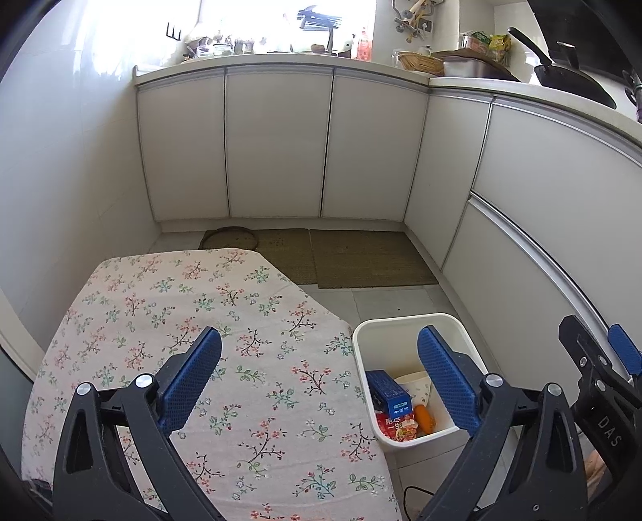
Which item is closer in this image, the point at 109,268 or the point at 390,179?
the point at 109,268

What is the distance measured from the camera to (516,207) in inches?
18.81

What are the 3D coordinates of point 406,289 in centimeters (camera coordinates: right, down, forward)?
(32.5, 10.2, 89.9)

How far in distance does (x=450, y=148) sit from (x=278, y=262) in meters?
0.79

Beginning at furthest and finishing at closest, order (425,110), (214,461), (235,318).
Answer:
1. (425,110)
2. (235,318)
3. (214,461)

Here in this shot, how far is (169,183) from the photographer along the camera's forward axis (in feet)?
2.97

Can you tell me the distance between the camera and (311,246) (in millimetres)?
1067

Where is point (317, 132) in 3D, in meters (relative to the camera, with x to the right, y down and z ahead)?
(-0.014, -0.505, 0.871)

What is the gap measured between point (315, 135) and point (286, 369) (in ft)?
2.78

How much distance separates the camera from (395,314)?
0.80 meters

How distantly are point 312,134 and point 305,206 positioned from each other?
0.32m

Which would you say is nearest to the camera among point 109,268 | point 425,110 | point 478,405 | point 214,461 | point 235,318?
point 478,405

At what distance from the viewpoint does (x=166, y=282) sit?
1.423 feet

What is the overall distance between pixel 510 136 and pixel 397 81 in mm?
529

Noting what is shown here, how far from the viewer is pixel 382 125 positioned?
87.1cm

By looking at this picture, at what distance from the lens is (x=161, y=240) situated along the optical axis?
40.72 inches

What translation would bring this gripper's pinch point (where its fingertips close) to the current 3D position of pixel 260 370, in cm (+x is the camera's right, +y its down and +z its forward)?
(-8.7, 12.1, 19.6)

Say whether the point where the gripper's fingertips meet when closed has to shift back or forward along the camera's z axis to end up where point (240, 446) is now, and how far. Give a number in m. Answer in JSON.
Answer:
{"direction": "forward", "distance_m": 0.101}

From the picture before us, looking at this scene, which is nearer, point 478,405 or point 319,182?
point 478,405

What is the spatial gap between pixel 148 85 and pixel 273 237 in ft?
2.99

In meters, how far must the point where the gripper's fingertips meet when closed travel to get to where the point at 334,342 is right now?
0.27

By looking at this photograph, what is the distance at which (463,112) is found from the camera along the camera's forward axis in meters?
0.62

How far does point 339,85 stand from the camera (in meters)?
0.76

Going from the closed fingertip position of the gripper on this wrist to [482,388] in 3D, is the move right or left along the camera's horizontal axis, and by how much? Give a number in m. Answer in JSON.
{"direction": "right", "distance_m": 0.053}

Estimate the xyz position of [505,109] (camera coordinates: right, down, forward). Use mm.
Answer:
(507, -422, 437)

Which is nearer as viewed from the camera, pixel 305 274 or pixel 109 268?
pixel 109 268
